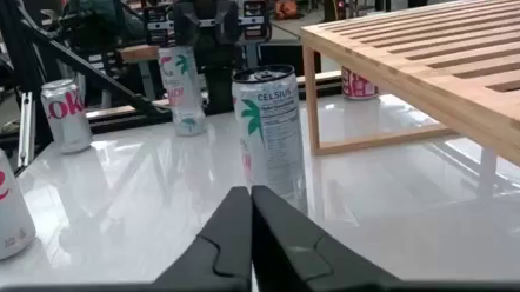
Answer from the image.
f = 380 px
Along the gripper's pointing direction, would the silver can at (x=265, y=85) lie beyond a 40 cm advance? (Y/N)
N
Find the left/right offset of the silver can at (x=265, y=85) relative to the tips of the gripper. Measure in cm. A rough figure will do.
right 3 cm
